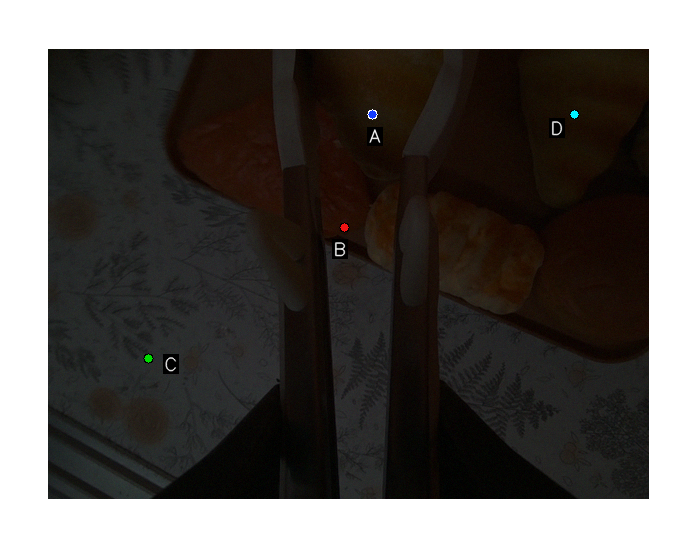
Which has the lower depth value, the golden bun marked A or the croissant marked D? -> The golden bun sits closer.
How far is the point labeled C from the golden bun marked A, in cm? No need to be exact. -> Around 28 cm.
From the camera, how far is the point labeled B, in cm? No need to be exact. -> About 25 cm.
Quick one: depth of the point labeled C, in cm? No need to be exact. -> I'd say 30 cm.
